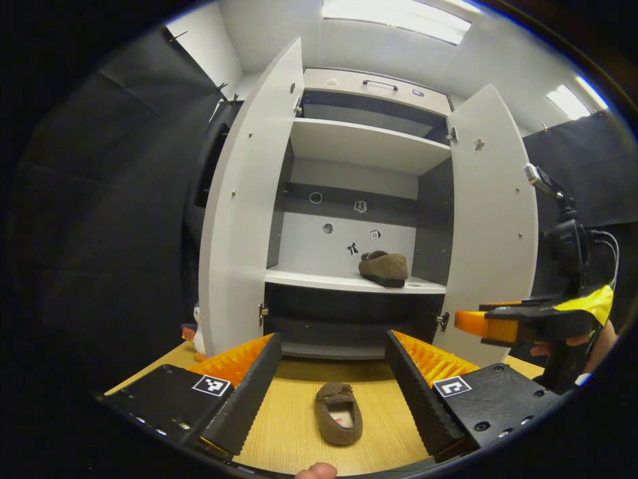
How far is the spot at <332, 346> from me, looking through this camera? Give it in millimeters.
462 millimeters.
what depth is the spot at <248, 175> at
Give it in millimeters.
274 millimeters.
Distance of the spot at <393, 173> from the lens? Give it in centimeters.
71.2 centimeters.
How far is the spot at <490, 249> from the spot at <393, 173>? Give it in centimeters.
49.9 centimeters.
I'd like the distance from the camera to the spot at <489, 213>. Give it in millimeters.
327 millimeters.
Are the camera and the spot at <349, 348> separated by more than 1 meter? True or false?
False.
